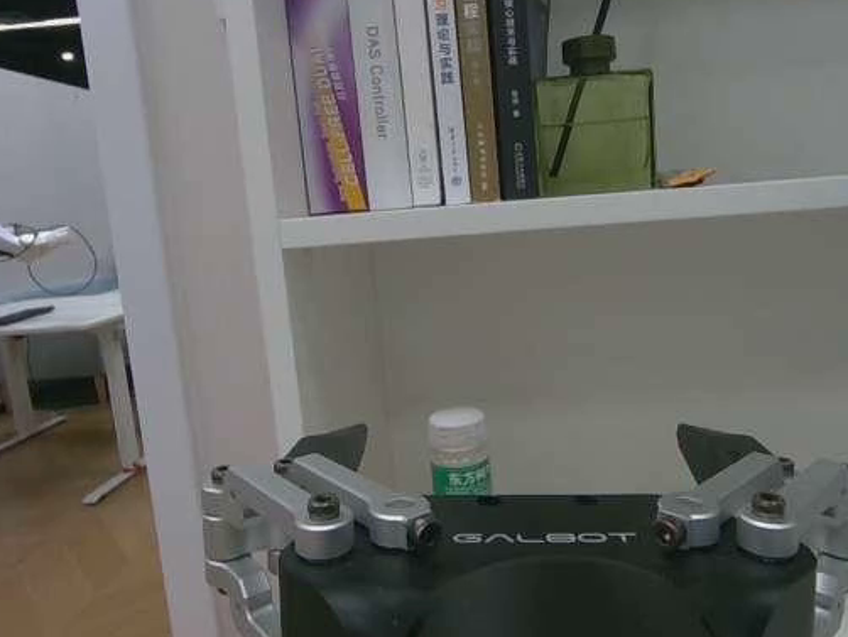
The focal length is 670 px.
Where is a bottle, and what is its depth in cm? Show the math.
Pixel: (458, 428)
Opposite edges: (432, 453), (486, 450)
Span in the image = √((486 − 432)² + (453 − 450)²) = 54 px
Physical span ≈ 3.6 cm
Distance = focal length × physical span / span in the image = 670 × 3.6 / 54 = 44.7 cm
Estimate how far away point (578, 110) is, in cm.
50.0
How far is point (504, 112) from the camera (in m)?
0.445
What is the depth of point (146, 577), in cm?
203.1
